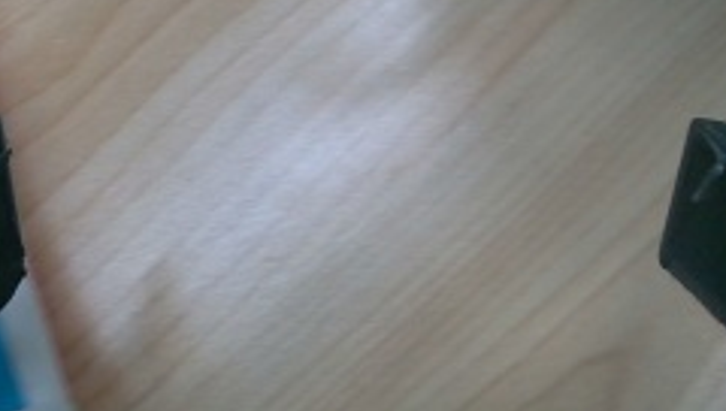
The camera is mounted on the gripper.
* **the spot at pixel (285, 131) distance from lens (centimetres):** 14.2
* **the spot at pixel (455, 146) distance from lens (centimetres):** 14.4
* **the spot at pixel (370, 161) distance from lens (centimetres):** 14.1
* **the spot at pixel (482, 315) distance from lens (centimetres):** 13.5
* **the spot at pixel (279, 373) distance from lens (centimetres):** 12.9
* **the spot at pixel (721, 143) distance from lens (centimetres):** 7.8
